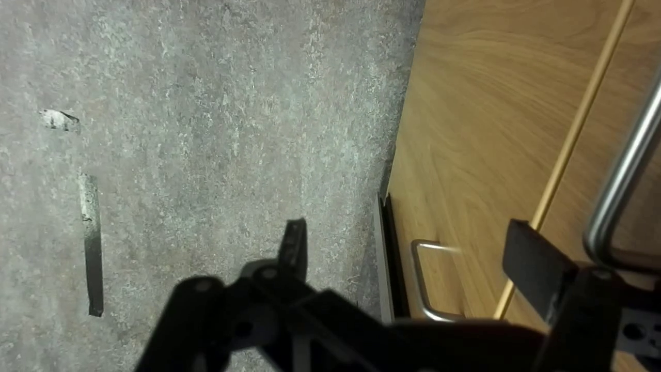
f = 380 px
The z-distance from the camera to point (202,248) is 109 cm.
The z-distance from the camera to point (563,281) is 12 cm.
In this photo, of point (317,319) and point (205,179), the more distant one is point (205,179).
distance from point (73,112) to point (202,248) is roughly 48 cm
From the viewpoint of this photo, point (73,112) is 95 cm away.
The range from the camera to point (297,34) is 83 cm.
